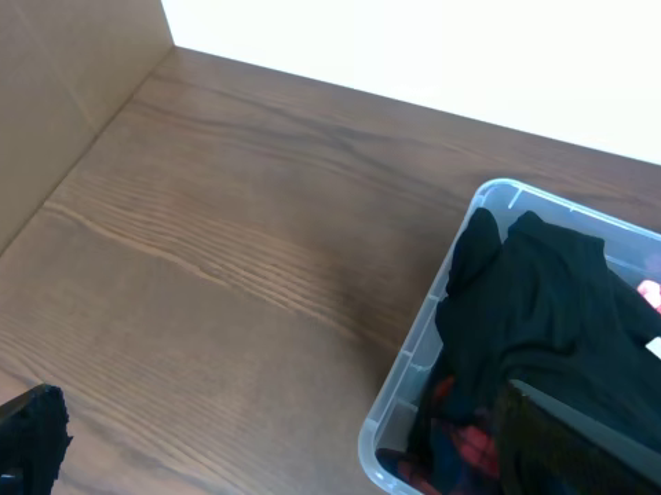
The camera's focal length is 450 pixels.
the dark garment located at (546, 323) depth from viewpoint: 31.9 centimetres
TCP lateral offset to the dark garment located at (546, 323): 20.0 centimetres to the right
